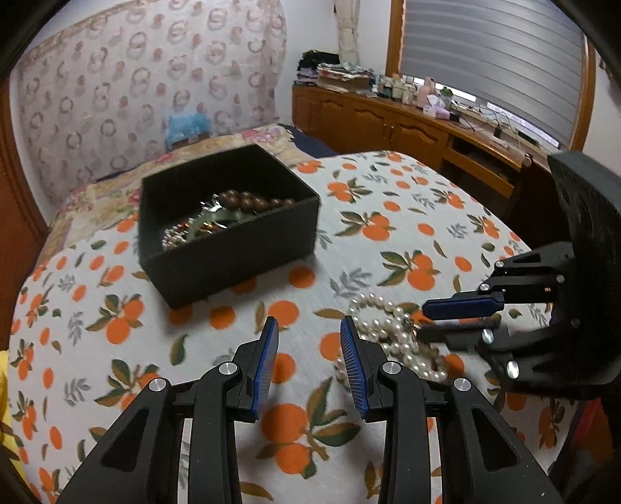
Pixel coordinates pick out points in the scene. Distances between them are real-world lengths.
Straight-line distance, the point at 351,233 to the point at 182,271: 152 mm.
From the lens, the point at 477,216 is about 276 mm away.
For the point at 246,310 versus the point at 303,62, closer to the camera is the point at 246,310.
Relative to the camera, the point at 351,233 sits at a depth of 224 mm.
